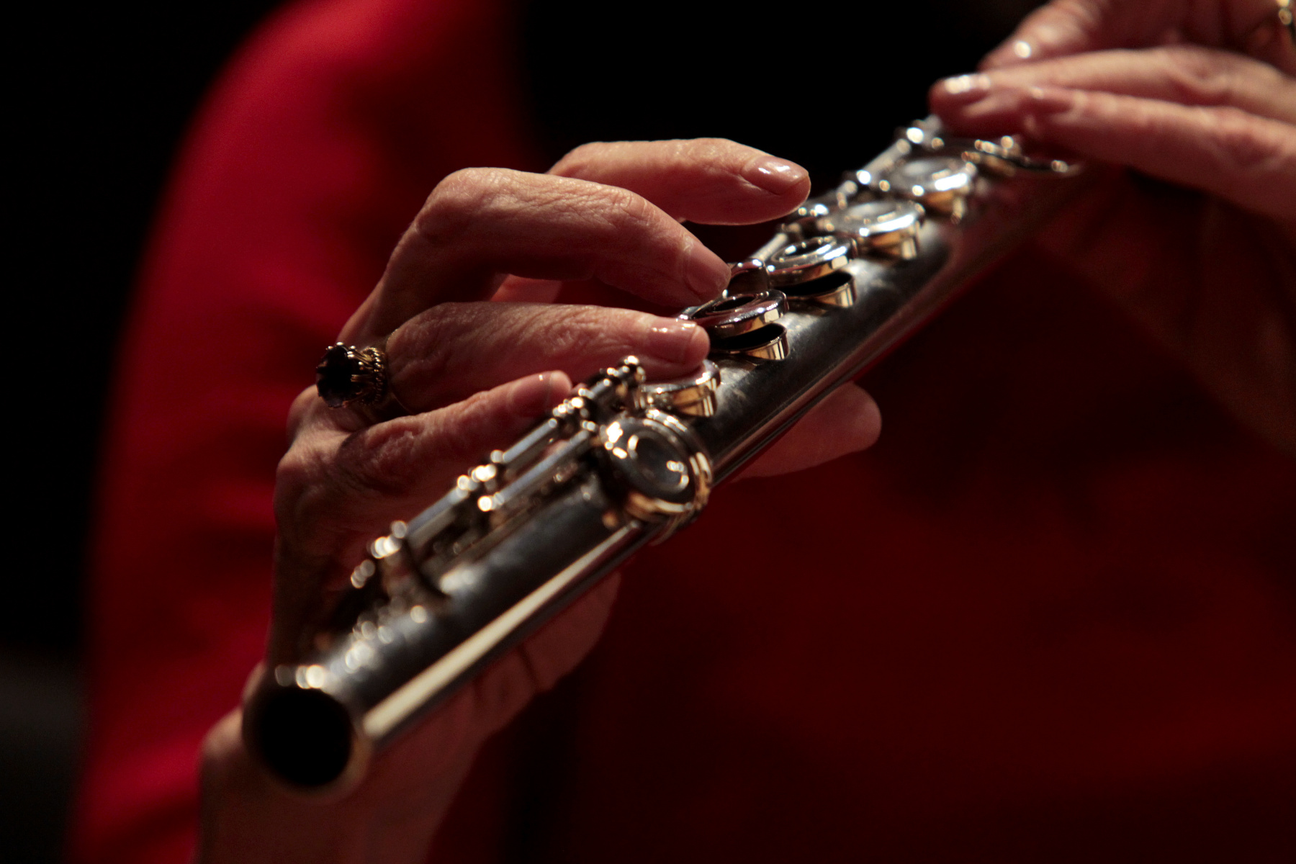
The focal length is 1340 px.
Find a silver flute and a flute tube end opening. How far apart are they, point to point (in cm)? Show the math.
Silver flute: at (646, 448), depth ≈ 27.3 cm
Flute tube end opening: at (304, 739), depth ≈ 22.6 cm
Offset across the image ≈ 7.5 cm
Depth offset = 27.3 − 22.6 = 4.7 cm
Total distance = √(offset across the image² + depth offset²) = √(7.5² + 4.7²) = 8.9 cm
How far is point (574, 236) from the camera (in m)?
0.301
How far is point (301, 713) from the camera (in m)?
0.226
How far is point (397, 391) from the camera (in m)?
0.315
